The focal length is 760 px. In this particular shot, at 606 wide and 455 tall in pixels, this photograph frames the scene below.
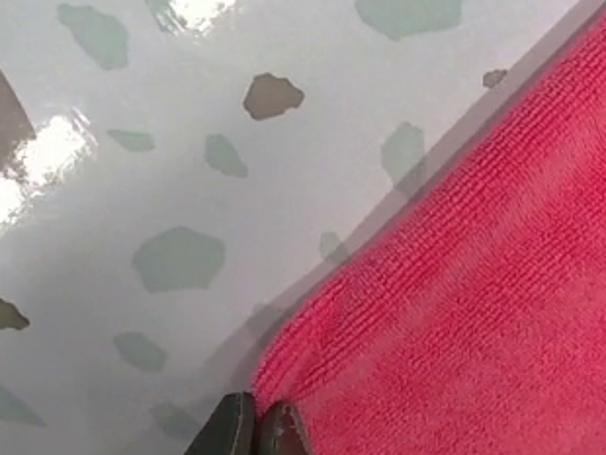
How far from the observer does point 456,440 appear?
15.8 cm

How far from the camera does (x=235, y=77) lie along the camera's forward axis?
5.73 inches

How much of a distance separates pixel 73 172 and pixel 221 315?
0.04m

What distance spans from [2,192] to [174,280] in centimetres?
3.6

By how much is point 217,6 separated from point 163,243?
4.5 cm

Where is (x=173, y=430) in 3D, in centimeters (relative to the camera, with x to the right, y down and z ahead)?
(-2.7, 4.2, 15.5)

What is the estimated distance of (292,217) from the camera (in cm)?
15.1

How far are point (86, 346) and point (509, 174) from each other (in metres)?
0.09

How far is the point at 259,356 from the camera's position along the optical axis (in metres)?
0.15

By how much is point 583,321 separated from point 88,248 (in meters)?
0.10

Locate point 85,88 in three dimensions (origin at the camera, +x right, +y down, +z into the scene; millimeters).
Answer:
(-40, -25, 142)

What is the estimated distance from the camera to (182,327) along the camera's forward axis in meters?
0.15

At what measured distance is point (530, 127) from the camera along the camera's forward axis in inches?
5.95

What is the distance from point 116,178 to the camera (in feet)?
0.48

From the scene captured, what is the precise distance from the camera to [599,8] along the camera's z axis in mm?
154

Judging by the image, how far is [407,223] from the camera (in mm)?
152

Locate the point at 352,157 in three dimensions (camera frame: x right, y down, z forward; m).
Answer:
(0.010, -0.014, 0.151)

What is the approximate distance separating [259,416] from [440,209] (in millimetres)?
54
